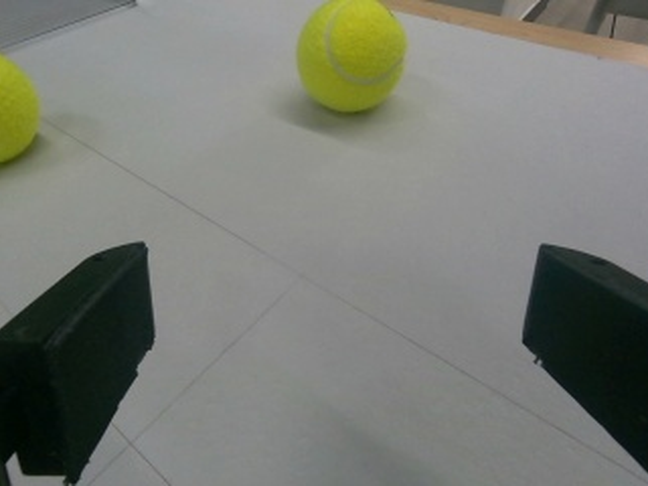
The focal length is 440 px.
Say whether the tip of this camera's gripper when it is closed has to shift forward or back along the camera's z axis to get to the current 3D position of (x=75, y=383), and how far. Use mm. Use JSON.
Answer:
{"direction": "back", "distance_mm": 49}

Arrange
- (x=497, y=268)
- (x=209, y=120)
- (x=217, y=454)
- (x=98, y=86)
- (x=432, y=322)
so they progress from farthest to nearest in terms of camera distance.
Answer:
(x=98, y=86) > (x=209, y=120) > (x=497, y=268) > (x=432, y=322) > (x=217, y=454)

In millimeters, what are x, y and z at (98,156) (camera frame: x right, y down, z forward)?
(-135, -52, 255)

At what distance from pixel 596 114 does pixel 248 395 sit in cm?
27.7

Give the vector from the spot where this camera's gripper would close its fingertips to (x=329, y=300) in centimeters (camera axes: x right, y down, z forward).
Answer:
(0.0, 1.8, 7.3)

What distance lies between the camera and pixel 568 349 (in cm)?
8.6

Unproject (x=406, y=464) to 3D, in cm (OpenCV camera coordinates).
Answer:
(2.6, 7.1, 14.2)

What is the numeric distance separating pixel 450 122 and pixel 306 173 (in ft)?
0.340

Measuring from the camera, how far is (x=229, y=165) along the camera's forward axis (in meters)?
0.251

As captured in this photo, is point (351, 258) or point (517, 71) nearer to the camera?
point (351, 258)

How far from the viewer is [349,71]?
25.0 cm

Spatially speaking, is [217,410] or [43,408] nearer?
[43,408]

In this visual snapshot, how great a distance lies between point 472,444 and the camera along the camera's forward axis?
0.147m

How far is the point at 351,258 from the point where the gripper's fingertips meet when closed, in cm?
9.0

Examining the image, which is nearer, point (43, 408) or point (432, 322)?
point (43, 408)

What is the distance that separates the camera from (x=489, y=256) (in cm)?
20.5

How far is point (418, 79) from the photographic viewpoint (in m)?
0.321

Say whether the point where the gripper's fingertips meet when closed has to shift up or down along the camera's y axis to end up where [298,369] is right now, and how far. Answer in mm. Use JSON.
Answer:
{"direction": "down", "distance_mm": 41}

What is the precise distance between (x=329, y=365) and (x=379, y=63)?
0.566 ft

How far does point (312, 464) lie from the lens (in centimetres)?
14.1

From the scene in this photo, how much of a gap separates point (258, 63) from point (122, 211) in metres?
0.181

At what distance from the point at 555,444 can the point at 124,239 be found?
0.639ft

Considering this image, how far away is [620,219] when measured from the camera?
22.2 centimetres

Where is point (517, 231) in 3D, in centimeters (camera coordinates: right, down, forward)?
(9.2, -0.5, 21.5)

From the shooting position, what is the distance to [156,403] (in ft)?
0.501

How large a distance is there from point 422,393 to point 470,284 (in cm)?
5.7

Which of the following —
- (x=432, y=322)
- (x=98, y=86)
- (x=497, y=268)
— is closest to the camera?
(x=432, y=322)
